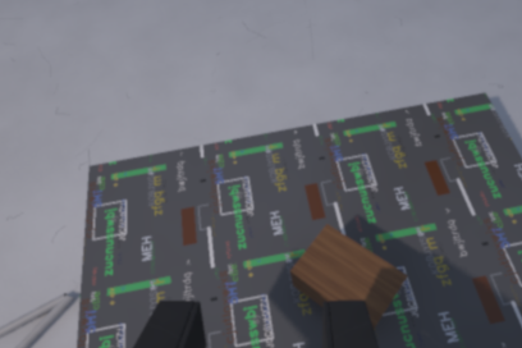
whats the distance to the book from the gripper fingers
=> 3.4 inches
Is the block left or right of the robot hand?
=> Right
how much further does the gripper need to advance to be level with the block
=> 1.1 inches
